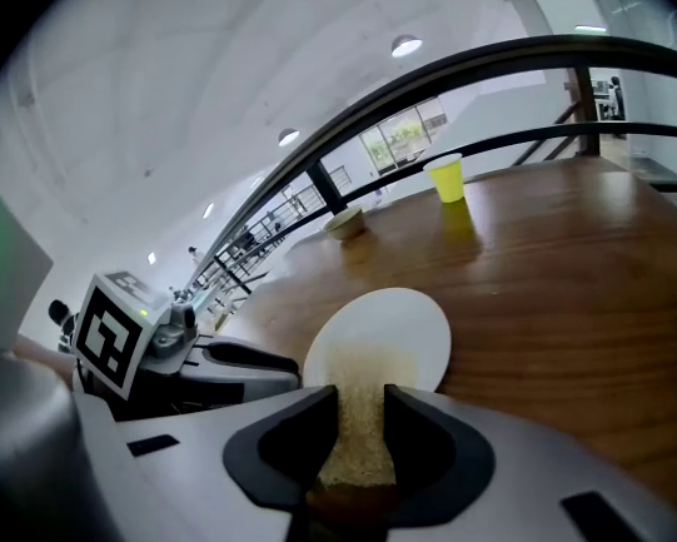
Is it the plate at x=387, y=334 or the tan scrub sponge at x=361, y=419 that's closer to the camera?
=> It looks like the tan scrub sponge is nearer.
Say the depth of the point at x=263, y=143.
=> The depth is 4.243 meters.
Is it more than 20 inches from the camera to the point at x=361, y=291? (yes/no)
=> no
